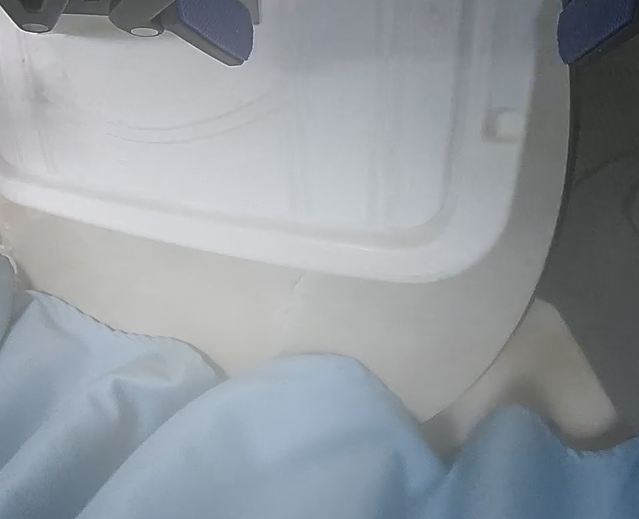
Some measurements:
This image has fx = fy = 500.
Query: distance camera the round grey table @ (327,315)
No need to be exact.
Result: 55 cm or so.
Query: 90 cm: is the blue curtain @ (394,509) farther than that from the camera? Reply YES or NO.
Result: NO
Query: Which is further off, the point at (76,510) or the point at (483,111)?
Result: The point at (76,510) is farther.
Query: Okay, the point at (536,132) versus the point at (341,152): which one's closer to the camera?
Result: That would be the point at (341,152).
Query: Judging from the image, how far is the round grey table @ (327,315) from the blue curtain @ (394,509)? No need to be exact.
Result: My estimate is 27 cm.
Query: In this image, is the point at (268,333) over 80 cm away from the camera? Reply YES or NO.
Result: NO
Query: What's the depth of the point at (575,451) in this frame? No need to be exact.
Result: The camera is 62 cm from the point at (575,451).
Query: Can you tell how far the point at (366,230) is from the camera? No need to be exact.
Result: Close to 23 cm.
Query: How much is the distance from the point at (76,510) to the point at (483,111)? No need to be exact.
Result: I get 65 cm.
